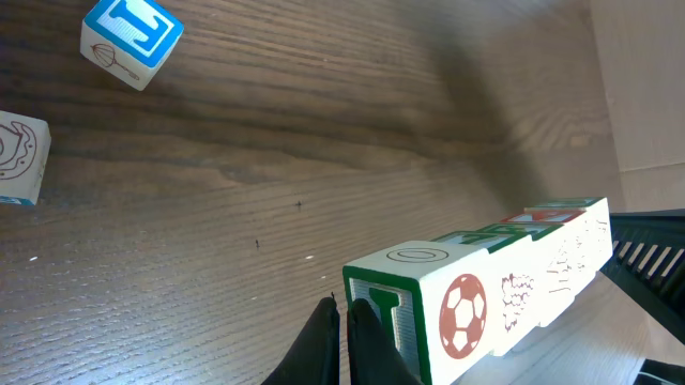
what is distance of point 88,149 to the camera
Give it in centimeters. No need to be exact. 16 centimeters.
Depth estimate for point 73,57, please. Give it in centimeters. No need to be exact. 16 centimeters.
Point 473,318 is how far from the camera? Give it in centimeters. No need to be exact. 9 centimeters.
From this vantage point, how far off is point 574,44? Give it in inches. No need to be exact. 26 inches.
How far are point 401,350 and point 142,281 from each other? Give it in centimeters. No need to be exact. 14 centimeters.
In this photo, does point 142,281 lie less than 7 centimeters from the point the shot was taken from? No.
